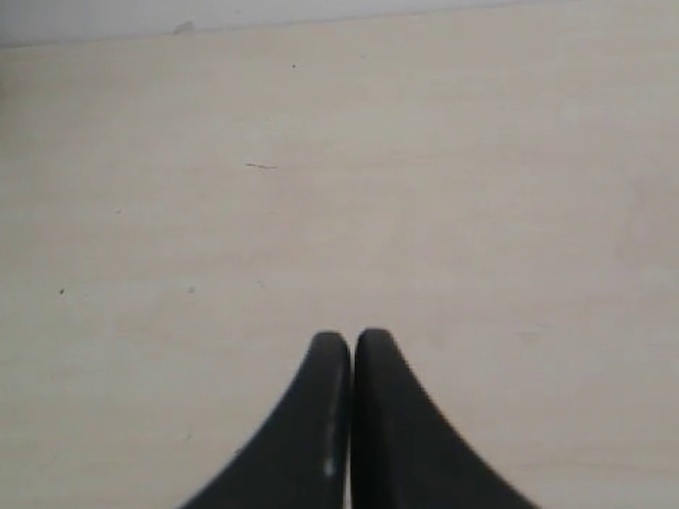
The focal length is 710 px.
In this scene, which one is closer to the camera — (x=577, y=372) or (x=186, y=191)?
(x=577, y=372)

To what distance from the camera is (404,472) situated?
0.078 m

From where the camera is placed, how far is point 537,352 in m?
0.326

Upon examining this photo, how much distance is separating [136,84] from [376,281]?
33.3 centimetres

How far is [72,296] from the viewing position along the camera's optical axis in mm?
403

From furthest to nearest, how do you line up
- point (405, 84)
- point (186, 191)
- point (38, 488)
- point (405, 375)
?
point (405, 84) → point (186, 191) → point (38, 488) → point (405, 375)

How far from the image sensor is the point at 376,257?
39.0cm

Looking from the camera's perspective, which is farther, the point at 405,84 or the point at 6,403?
the point at 405,84

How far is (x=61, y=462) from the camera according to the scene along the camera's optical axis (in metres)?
0.321

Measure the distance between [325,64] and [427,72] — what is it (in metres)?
0.089

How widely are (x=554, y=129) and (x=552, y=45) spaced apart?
0.122 m

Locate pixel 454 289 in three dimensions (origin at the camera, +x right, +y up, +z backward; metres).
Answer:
(0.059, -0.018, -0.364)

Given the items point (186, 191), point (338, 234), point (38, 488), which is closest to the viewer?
point (38, 488)

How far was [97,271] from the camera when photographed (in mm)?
416

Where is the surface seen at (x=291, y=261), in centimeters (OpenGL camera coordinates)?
(-2.6, -0.4, -39.7)

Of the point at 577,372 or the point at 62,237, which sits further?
the point at 62,237

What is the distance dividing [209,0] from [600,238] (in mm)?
433

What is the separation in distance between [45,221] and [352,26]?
0.318 m

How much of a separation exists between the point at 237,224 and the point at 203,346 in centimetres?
9.5

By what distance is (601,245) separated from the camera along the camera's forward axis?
1.218ft

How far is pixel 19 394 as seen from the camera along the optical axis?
1.164 ft

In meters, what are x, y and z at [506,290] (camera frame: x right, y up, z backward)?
(0.084, -0.018, -0.358)

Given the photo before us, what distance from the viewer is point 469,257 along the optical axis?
0.379 m
